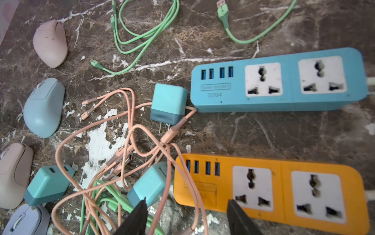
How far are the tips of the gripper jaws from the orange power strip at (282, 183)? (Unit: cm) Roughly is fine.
9 cm

